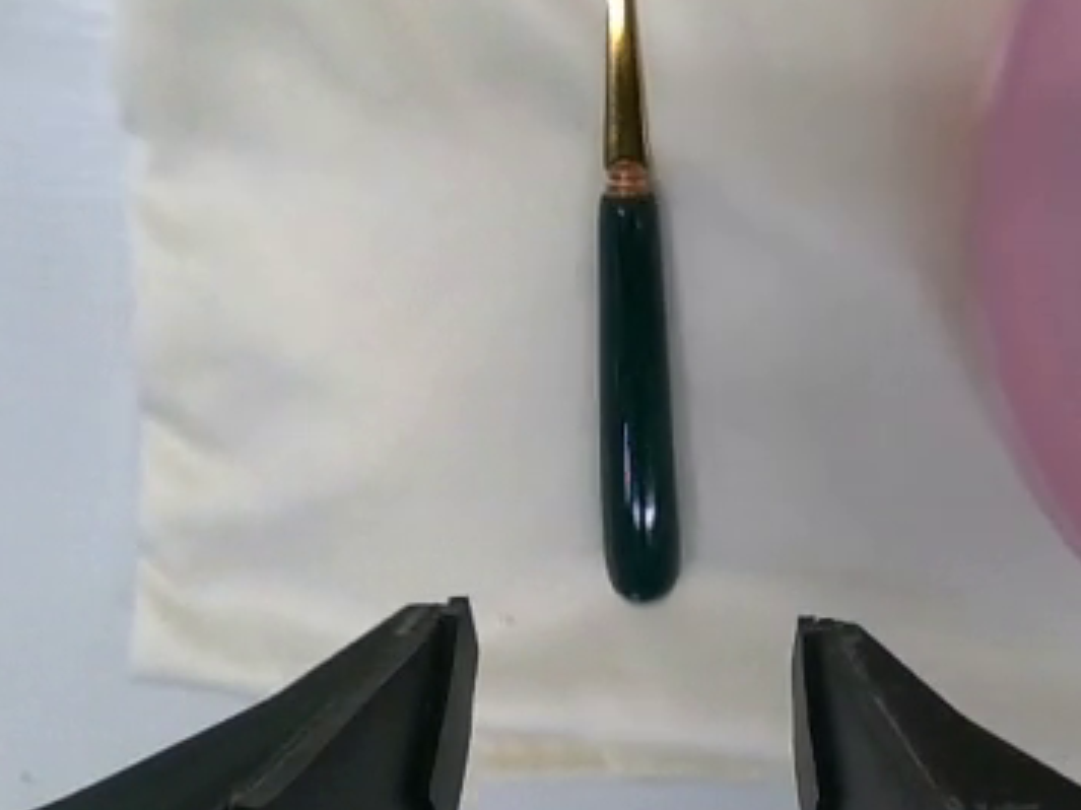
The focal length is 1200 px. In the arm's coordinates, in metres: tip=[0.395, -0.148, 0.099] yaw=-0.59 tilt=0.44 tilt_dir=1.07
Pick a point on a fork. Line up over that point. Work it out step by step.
Fork: at (640, 379)
Going straight down, the gripper lands at: (661, 415)
Error right in the image ~ -0.004 m
Error up in the image ~ 0.007 m
Image right, in the arm's axes = (cos(yaw), sin(yaw)) = (cos(-0.59), sin(-0.59)) = (0.831, -0.556)
Image up, in the arm's axes = (-sin(yaw), cos(yaw)) = (0.556, 0.831)
Move = error right * image right + error up * image up = -0.004 * (0.831, -0.556) + 0.007 * (0.556, 0.831) = (0.001, 0.008) m
New position = tip + move = (0.395, -0.148) + (0.001, 0.008) = (0.396, -0.140) m
Length of the move = sqrt(0.001**2 + 0.008**2) = 0.008 m
Lined up before the move (within 0.02 m)? 0.008 < 0.02, so yes
